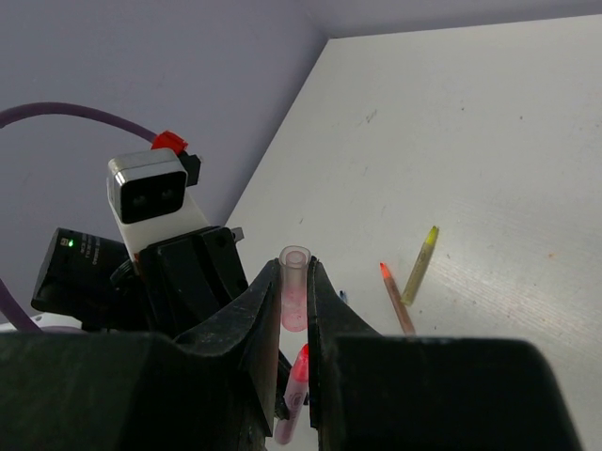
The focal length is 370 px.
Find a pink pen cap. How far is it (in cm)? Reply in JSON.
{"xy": [295, 257], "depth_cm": 14.6}
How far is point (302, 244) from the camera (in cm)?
63.2
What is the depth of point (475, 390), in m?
0.032
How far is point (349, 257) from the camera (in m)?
0.555
